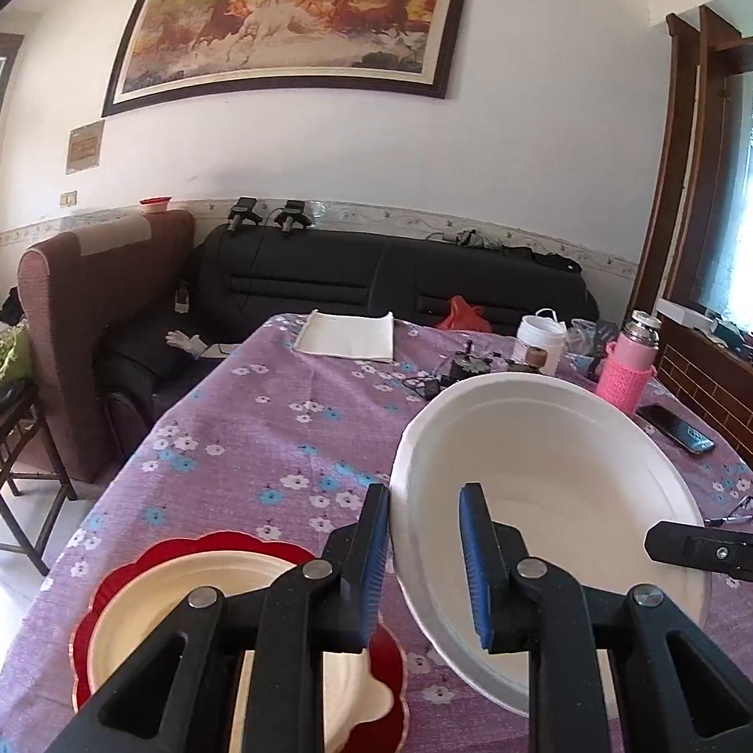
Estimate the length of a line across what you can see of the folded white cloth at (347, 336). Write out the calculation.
Actual size: about 18.0 cm
Opposite edges: (298, 334), (393, 338)
Apparent size = sqrt((393 - 298)^2 + (338 - 334)^2) = 95 px
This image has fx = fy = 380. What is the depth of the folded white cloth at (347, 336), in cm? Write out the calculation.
Depth = focal length * actual size / apparent size = 380 * 18.0 / 95 = 72.0 cm
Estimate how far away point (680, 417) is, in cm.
62.2
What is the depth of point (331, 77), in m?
1.272
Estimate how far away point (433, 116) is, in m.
1.444
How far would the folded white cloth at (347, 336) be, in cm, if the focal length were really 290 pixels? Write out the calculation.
Depth = focal length * actual size / apparent size = 290 * 18.0 / 95 = 54.9 cm
